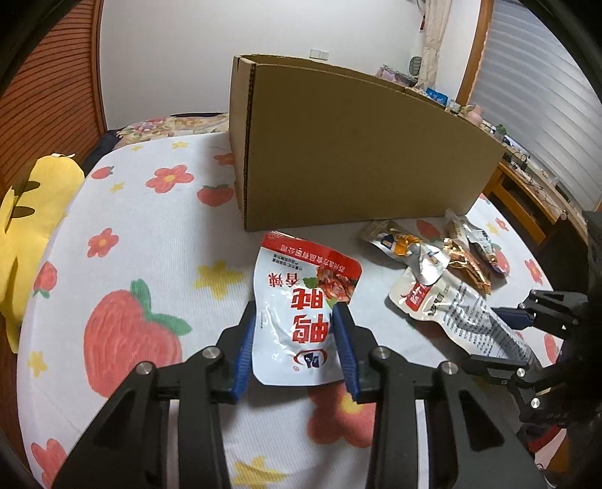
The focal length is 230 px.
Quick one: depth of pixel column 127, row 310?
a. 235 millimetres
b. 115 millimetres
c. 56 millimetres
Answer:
b
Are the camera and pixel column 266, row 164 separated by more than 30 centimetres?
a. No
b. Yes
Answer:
a
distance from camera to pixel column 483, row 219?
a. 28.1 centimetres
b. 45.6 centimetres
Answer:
a
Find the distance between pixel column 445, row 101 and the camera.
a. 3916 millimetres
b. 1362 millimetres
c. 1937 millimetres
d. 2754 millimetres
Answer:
b
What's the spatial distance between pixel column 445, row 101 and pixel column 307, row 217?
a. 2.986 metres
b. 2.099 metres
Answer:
b
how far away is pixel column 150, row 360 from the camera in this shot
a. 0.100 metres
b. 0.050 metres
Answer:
a
